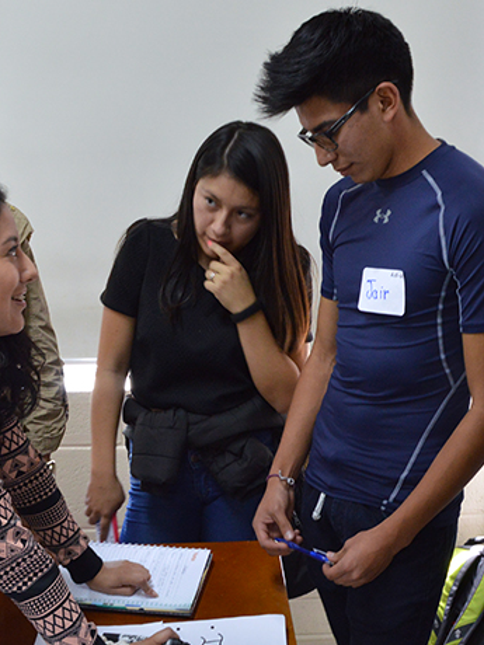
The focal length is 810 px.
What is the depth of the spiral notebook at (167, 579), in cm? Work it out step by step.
Endpoints: (61, 571), (204, 583)
Actual size ≈ 23.5 cm
Size in pixels = √((204 - 61)² + (583 - 571)²) = 144 px
Depth = focal length · actual size / size in pixels = 810 · 23.5 / 144 = 132.2 cm
